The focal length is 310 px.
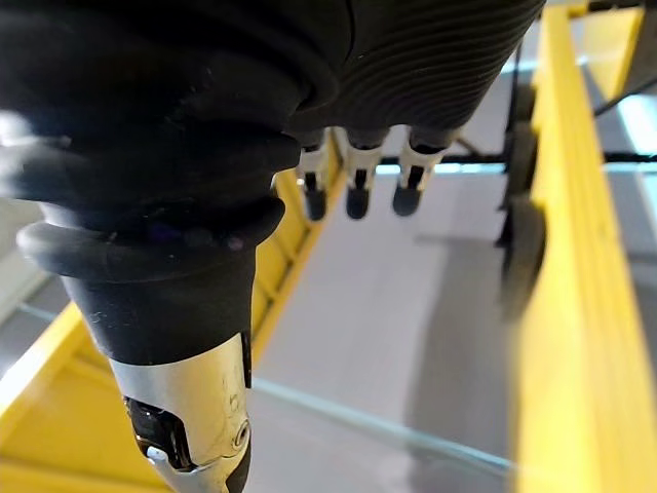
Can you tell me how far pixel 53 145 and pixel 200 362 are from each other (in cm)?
4.7

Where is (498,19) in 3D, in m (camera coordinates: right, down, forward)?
(0.037, -0.050, 0.064)

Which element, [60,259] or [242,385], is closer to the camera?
[60,259]

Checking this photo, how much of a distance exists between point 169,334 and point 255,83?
0.164 feet

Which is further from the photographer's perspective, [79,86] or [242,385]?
[242,385]

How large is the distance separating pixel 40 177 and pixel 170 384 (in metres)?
0.046

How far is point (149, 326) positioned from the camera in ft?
0.202

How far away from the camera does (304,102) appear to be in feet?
0.226

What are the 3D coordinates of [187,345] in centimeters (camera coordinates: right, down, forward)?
(-2.8, 1.9, 6.5)

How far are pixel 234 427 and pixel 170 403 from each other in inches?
0.76

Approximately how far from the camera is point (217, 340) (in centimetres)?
6.8

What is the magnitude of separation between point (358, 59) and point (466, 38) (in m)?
0.023

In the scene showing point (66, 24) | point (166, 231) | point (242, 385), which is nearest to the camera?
point (66, 24)

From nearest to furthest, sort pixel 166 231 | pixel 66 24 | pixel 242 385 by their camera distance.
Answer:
pixel 66 24, pixel 166 231, pixel 242 385

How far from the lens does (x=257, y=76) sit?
0.171 feet

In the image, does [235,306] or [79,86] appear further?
[235,306]

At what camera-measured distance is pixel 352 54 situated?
6.5 centimetres

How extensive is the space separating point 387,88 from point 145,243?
0.219 ft

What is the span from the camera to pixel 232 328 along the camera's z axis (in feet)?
0.228

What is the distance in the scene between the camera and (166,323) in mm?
62

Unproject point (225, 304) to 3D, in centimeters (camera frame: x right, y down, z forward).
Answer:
(-2.0, 1.0, 6.6)

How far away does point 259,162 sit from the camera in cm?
5.7

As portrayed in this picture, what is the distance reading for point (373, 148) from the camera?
0.459ft
